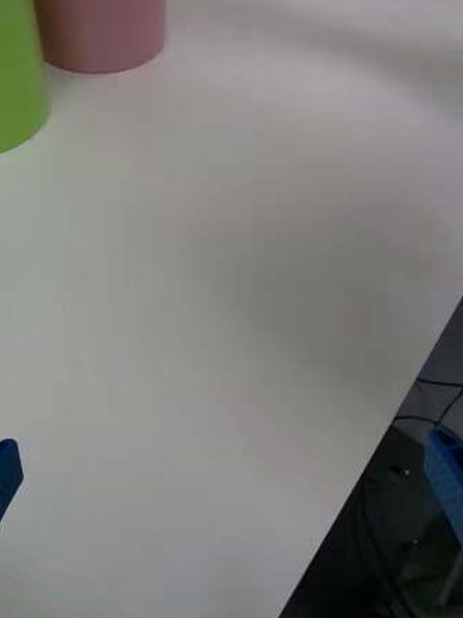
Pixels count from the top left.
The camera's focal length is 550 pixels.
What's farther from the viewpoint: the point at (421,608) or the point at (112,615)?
the point at (421,608)
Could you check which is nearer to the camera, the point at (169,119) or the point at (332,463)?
the point at (332,463)
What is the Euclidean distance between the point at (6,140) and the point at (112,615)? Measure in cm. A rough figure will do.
39 cm
